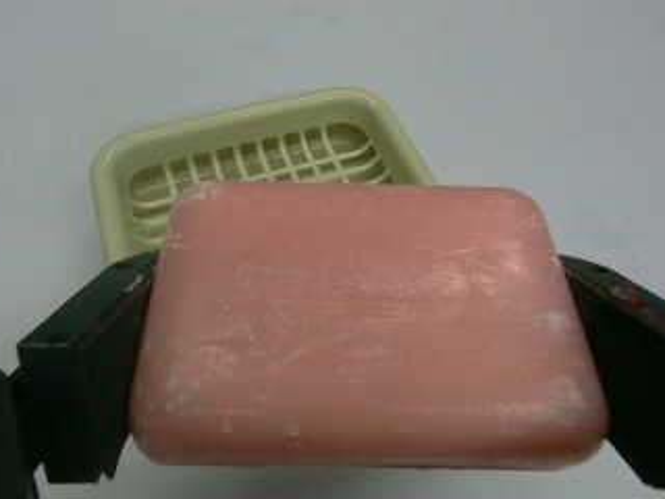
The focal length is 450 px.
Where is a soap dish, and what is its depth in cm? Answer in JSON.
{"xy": [325, 136], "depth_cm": 19.8}
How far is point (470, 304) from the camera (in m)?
0.074
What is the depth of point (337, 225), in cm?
8.2
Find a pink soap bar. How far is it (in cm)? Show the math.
Location: (364, 339)
Edges: (149, 323), (581, 327)
Span in pixels = √((581 - 149)² + (327 - 323)²) = 432 px
Actual span ≈ 7.1 cm
Depth = focal length × actual span / span in pixels = 450 × 7.1 / 432 = 7.4 cm
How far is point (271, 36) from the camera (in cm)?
25.8
